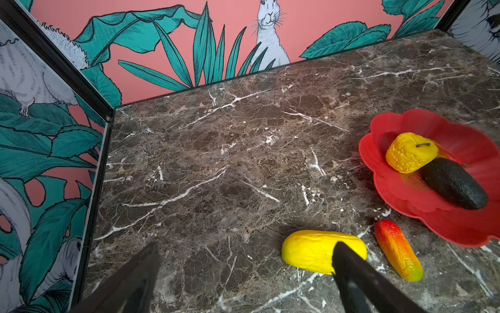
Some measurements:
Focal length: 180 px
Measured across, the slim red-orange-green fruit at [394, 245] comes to 3.8 cm.
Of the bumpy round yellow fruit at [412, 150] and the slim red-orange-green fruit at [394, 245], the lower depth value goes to the slim red-orange-green fruit.
